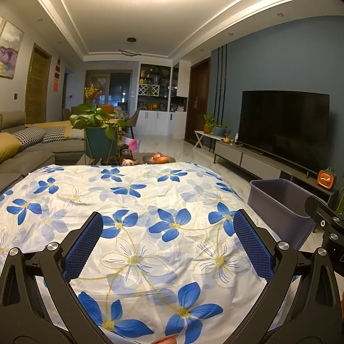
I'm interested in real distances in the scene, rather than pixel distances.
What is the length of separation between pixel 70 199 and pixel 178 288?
0.321 m

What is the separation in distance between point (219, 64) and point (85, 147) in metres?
3.392

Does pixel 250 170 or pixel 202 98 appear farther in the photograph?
pixel 202 98

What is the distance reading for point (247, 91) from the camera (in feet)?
6.718

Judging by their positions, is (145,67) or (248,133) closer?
(248,133)

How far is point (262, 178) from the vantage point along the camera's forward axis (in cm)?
170.5

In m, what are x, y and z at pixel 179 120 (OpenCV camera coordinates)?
(0.217, -1.556, 4.744)

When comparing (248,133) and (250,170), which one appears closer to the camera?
(250,170)

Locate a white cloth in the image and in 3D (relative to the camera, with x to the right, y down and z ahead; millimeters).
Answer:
(127,211), at (-102, 93, 358)

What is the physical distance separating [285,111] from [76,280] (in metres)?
2.198

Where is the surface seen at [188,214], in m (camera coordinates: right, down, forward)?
(0.038, 0.097, 0.363)

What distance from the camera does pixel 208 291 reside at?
19.8 centimetres

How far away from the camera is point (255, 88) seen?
6.770ft

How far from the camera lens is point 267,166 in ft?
5.286

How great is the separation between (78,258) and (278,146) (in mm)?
2158

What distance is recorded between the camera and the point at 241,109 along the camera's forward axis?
225.0 centimetres

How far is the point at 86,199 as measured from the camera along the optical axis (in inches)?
14.48

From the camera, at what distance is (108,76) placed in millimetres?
4217
